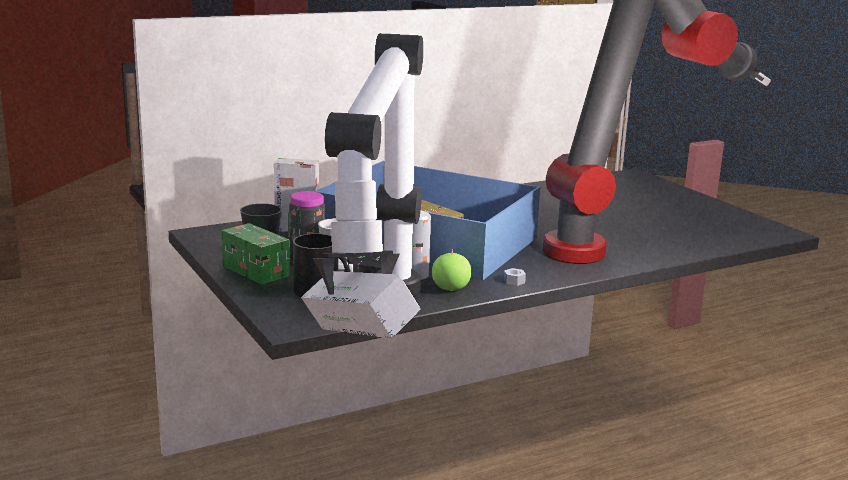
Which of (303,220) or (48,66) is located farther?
(48,66)

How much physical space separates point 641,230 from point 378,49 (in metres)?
0.90

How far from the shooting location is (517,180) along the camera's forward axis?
9.310ft

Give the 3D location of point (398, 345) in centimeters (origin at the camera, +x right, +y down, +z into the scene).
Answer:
(-7.2, 29.8, 281.5)

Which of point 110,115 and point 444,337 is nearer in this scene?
point 444,337

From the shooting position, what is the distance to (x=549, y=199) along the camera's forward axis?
2.54 metres

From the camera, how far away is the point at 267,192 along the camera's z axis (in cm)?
247.4

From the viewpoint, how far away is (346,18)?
243.1 cm

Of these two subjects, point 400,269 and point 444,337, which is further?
point 444,337

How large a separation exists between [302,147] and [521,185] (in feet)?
1.93

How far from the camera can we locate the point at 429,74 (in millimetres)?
2592

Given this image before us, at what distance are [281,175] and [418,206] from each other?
45.3cm

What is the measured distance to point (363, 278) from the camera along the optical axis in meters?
1.55

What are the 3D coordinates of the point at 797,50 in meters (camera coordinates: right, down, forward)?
(1.818, -0.922, 4.860)

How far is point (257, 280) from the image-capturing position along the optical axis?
76.83 inches

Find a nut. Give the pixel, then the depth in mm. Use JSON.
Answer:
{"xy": [514, 276], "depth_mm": 1976}

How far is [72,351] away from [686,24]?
2.11 meters

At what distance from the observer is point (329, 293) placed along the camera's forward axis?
1.53 meters
